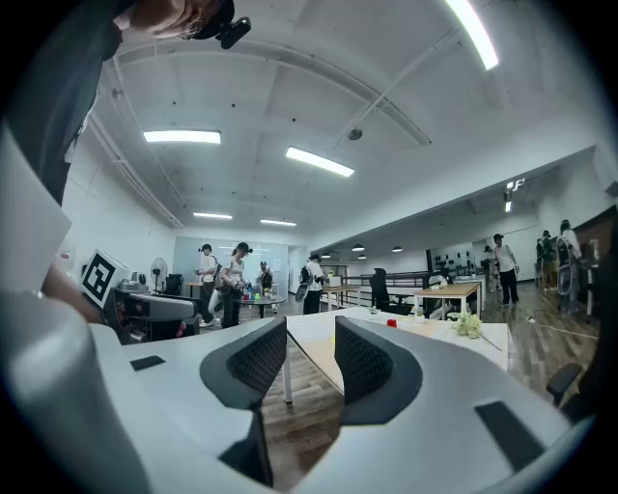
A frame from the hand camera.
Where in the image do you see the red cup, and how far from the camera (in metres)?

<390, 321>, 0.65 meters

